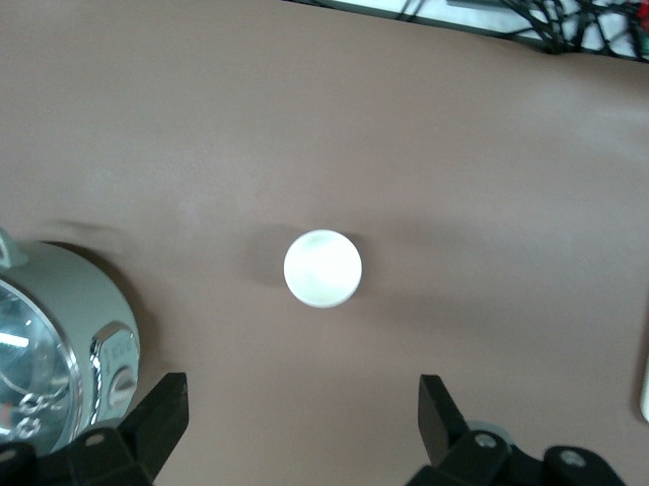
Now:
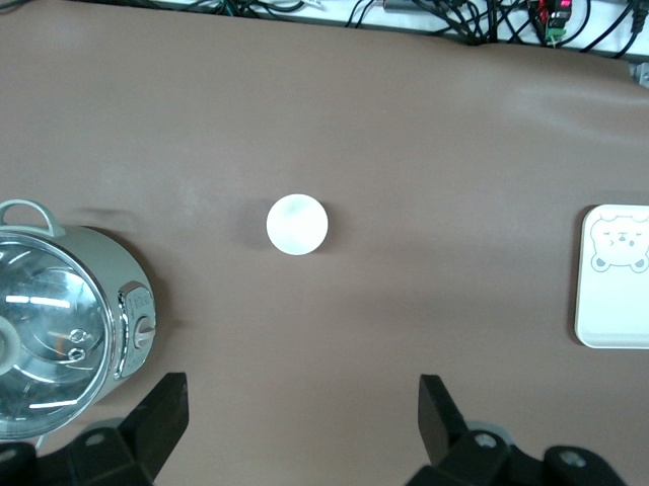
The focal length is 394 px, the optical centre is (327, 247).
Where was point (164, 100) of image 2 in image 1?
[167, 95]
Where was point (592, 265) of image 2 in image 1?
out of view
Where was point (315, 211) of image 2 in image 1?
[348, 253]
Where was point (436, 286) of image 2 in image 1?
[480, 343]
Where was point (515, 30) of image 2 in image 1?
[607, 39]
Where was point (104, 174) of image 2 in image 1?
[88, 181]
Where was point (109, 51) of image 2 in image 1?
[102, 28]
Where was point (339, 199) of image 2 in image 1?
[373, 230]
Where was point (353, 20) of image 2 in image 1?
[406, 12]
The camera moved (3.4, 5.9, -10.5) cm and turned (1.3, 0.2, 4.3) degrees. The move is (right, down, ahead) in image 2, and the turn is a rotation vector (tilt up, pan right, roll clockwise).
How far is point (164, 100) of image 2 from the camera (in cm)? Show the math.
In image 1: (167, 95)
Lens distortion: small
With the camera's turn undone = (167, 95) rotated by (-1.3, -0.2, -4.3) degrees = (156, 117)
Shift in y = 117 - 100 = 17 px
Pixels from centre = 117 - 247 = -130 px
Depth = (focal length · move down - pixels from centre · move ahead) / shift = (394 · 5.9 - (-130) · (-10.5)) / 17 = (2324.6 - 1365) / 17 = 959.6 / 17 = 56.4 cm
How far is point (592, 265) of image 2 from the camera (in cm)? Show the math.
In image 1: out of view, so can't triangulate
Depth by eye ≈ 59.9 cm
